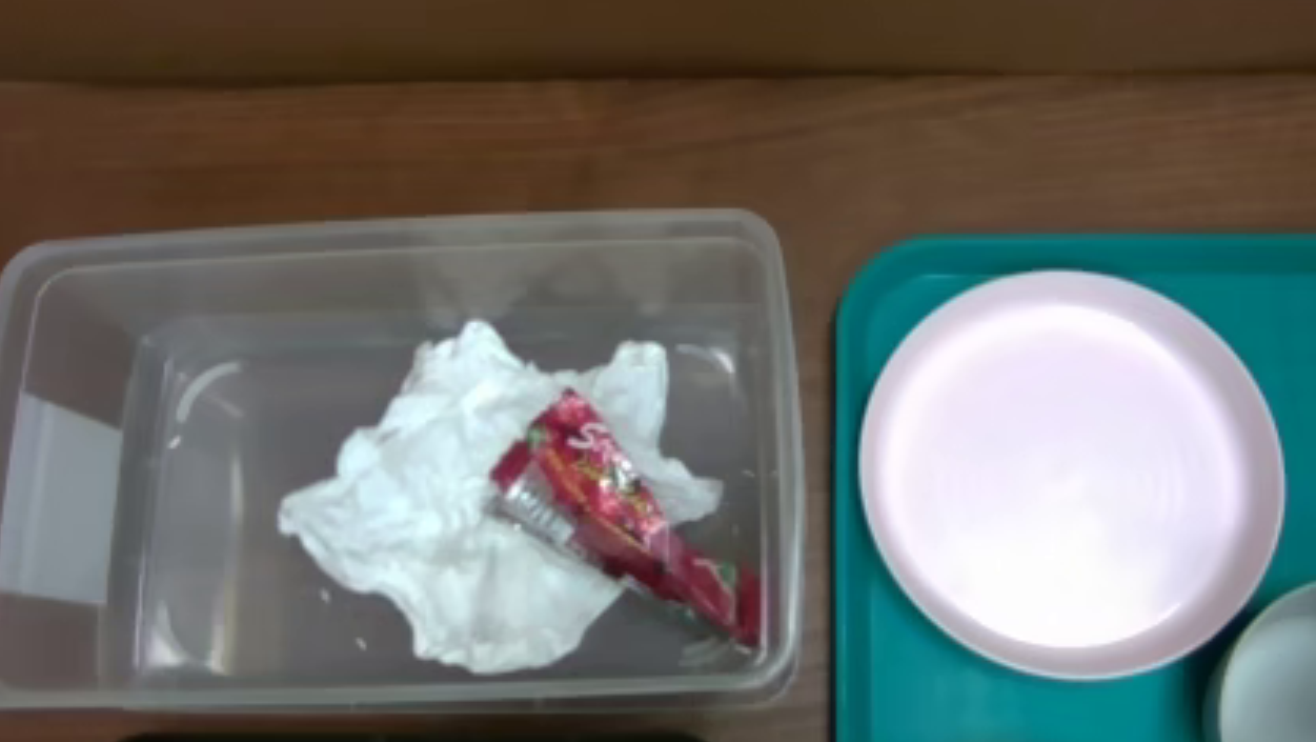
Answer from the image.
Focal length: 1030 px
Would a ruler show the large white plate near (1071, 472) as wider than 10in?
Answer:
no
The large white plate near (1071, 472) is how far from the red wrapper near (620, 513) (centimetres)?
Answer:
about 20.9cm
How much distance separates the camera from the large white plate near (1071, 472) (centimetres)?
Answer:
about 47.3cm
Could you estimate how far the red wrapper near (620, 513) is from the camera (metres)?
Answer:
about 0.427m
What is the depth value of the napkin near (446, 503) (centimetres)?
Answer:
about 45.7cm
